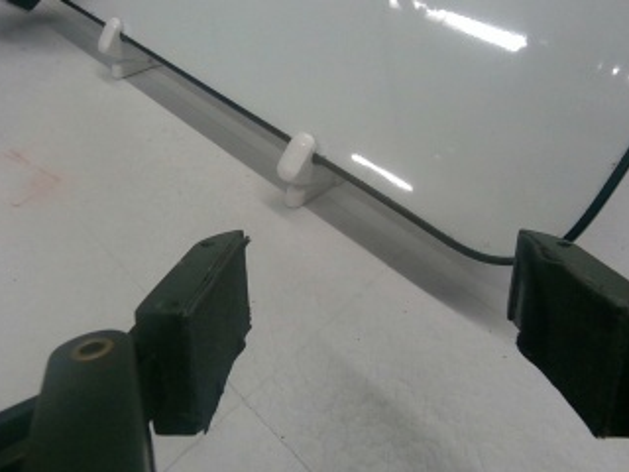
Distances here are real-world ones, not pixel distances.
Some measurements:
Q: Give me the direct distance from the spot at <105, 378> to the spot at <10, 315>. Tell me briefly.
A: Around 0.142 m, point to point.
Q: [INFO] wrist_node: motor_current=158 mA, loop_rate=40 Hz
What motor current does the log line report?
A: The log line reports a motor current of 158 mA.
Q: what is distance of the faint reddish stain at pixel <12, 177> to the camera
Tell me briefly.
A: I'd estimate 0.224 m.
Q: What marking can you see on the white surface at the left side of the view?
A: A faint reddish smudge
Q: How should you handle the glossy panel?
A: Grip it gently by its edge and move it slowly, so its shiny surface doesn't get scratched.
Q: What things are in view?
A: I can see a glossy pale panel with a dark edge, two small white clips by its edge, a white surface and my dark gripper fingers.
